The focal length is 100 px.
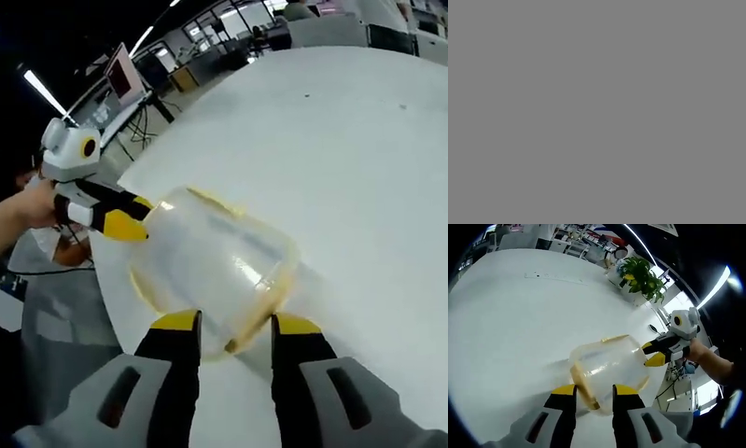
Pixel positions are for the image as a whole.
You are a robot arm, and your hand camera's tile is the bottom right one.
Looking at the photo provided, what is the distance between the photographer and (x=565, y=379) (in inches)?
6.52

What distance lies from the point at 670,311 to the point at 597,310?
550.5cm

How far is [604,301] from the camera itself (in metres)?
0.42

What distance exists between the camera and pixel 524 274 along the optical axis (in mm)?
234

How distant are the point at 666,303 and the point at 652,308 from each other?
4.31m

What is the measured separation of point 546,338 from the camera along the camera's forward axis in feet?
0.61

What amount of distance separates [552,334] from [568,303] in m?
0.13

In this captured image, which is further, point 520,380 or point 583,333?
point 583,333

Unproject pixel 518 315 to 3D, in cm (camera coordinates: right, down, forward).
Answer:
(-17.5, -5.4, 16.7)

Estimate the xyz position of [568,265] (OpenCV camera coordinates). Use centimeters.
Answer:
(-16.9, -45.3, 46.1)

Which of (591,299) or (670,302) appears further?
(670,302)

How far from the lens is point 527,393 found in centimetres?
11.3

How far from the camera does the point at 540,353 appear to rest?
165 mm

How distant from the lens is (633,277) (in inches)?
18.74

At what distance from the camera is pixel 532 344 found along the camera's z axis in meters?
0.16

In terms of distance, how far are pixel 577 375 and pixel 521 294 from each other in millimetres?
261

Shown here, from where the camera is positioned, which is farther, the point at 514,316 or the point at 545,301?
the point at 545,301
